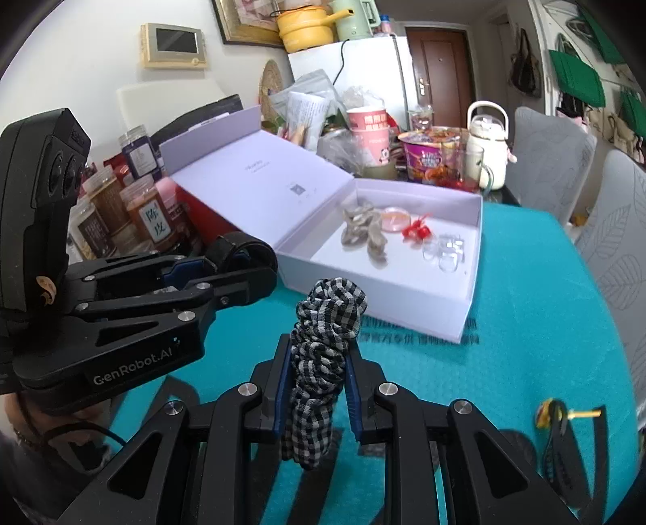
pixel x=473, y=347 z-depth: 0.19 m
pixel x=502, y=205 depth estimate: 0.33 m
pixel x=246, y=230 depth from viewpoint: 0.28 m
